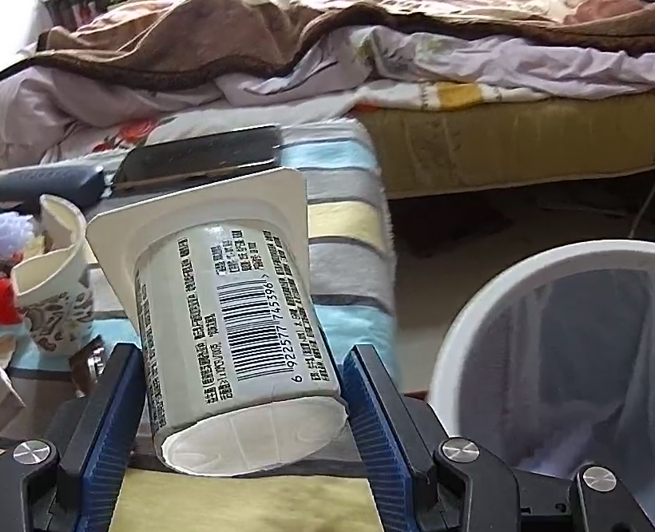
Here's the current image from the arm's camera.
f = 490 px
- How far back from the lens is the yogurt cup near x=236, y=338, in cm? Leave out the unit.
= 10.0
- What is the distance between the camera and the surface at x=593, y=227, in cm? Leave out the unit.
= 105.3
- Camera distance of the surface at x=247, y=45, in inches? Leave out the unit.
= 34.8
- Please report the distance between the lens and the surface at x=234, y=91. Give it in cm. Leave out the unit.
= 84.4
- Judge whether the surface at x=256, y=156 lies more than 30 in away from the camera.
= No
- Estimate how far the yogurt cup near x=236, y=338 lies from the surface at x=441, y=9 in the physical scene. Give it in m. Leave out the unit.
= 1.250
